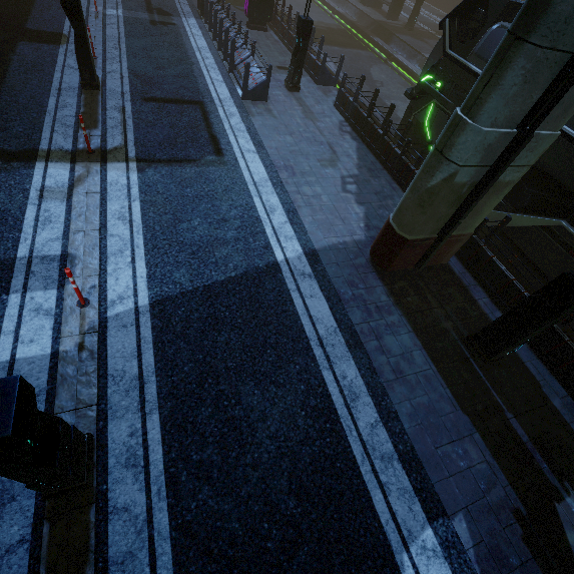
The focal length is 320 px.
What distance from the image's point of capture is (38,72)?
10.0 meters

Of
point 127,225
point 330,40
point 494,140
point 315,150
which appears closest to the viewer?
point 494,140

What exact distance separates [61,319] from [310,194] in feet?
21.8

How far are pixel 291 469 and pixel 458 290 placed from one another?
5894 millimetres

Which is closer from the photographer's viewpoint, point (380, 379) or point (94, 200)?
point (380, 379)

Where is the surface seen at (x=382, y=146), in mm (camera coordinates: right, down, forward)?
(3295, -4881, 10963)

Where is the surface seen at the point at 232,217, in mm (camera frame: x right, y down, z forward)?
(-1351, -1734, 7897)

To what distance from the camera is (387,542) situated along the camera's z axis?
15.3 ft

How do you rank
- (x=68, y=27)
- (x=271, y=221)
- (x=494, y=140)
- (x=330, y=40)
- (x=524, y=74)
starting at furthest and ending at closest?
1. (x=330, y=40)
2. (x=68, y=27)
3. (x=271, y=221)
4. (x=494, y=140)
5. (x=524, y=74)

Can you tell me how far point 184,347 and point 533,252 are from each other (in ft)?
29.2

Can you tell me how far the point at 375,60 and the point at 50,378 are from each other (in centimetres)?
2647

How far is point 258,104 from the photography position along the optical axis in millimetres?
11902

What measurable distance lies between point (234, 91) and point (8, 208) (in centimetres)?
901

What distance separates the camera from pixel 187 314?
6071 mm

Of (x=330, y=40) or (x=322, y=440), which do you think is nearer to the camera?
(x=322, y=440)

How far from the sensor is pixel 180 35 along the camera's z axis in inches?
572

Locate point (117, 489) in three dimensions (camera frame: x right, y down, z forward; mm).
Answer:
(-2254, 2680, 4351)

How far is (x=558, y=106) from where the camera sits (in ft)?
17.0

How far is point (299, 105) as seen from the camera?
1258 centimetres

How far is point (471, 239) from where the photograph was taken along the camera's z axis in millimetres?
8400

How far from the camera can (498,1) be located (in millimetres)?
8470

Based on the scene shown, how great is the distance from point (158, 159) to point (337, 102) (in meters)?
8.25

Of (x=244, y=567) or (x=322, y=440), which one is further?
(x=322, y=440)
